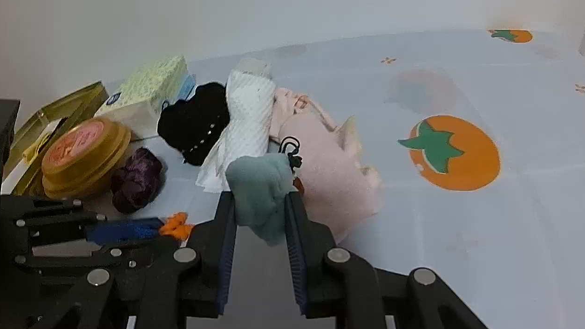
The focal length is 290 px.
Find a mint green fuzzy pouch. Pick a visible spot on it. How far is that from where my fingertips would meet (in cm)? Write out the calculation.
Where the fingertips would meet: at (258, 203), depth ≈ 12.9 cm
Mint green fuzzy pouch: at (262, 186), depth ≈ 11.8 cm
Ahead = object depth − fingertip depth = 11.8 − 12.9 = -1.1 cm
Right of the fingertips ≈ 0.1 cm
Down from the fingertips ≈ -1.1 cm
Distance = √(ahead² + right² + down²) = √((-1.1)² + 0.1² + (-1.1)²) = 1.6 cm
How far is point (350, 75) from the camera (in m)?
0.312
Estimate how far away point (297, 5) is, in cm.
39.9
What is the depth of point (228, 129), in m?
0.213
